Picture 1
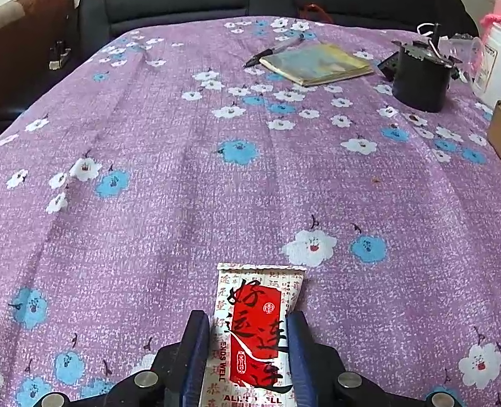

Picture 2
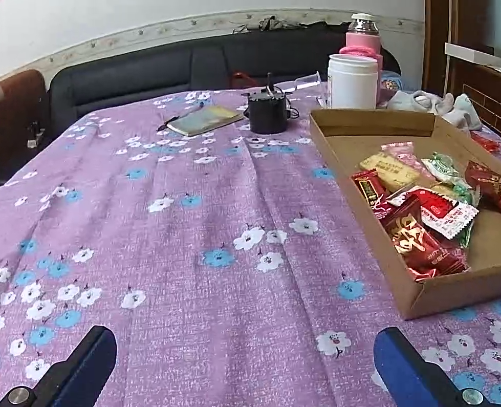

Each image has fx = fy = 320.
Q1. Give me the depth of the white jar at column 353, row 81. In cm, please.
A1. 45.6

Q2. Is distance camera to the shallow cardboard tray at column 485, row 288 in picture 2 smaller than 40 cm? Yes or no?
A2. yes

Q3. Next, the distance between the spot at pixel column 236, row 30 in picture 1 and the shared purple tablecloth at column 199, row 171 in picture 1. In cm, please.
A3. 34.4

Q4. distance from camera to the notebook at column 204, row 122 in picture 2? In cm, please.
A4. 51.0

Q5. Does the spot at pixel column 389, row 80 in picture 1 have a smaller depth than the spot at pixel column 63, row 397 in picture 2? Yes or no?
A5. no

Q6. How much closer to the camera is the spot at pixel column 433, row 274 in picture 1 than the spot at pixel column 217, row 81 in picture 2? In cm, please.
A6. 126.1

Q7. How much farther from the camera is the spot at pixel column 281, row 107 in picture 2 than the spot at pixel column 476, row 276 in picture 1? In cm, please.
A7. 31.1

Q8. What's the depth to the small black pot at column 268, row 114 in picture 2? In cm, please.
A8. 44.8

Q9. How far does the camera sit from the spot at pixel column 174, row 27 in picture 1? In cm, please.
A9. 47.9

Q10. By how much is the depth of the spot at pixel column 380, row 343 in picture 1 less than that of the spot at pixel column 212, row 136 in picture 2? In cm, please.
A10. 35.6

